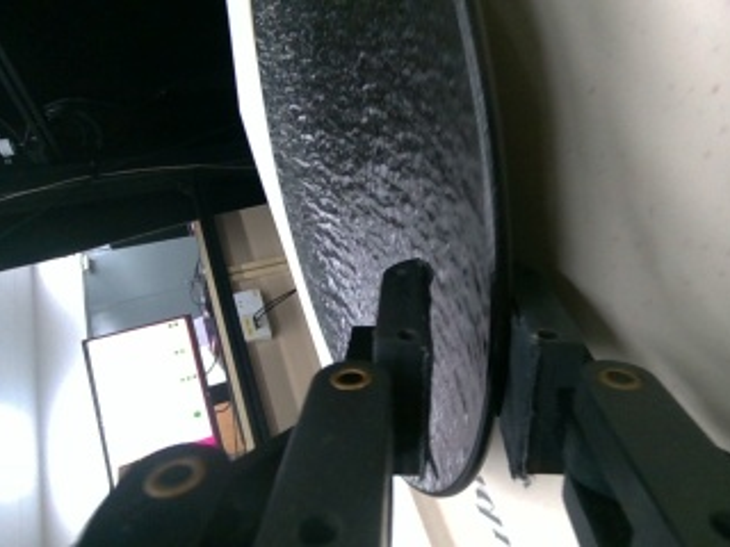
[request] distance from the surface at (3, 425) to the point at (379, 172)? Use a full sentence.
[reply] The point at (379, 172) lies at a distance from the surface at (3, 425) of about 3.89 meters.
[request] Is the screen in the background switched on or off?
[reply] The screen is on, showing a bright, mostly white display.
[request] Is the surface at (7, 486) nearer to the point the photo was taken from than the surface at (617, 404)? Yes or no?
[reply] no
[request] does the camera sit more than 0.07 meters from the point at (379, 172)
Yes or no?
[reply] yes
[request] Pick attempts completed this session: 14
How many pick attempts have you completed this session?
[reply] 14 pick attempts
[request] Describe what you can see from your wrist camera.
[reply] Your dark gripper fingers are on either side of the edge of a black, textured object with a smooth rim, next to a pale surface. In the background there is a lit screen, a small white box with a cable, and a dark area, all appearing tilted.
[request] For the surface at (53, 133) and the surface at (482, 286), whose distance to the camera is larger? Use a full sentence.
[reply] Of the pair the surface at (53, 133) and the surface at (482, 286), the one farther out is the surface at (53, 133).
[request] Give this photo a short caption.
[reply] Gripper holding a black textured object
